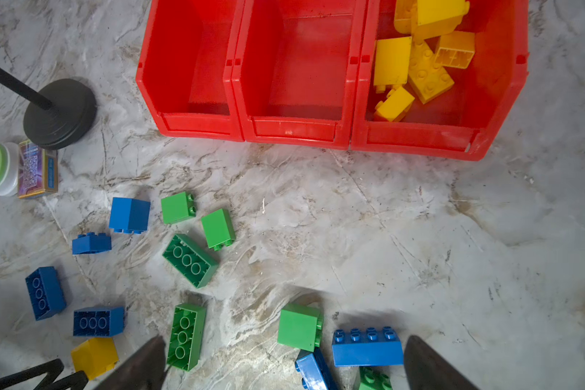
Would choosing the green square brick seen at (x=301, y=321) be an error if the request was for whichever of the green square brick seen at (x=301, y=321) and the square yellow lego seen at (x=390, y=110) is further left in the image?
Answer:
No.
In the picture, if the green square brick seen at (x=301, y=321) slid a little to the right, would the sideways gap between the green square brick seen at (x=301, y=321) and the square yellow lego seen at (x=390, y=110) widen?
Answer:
No.
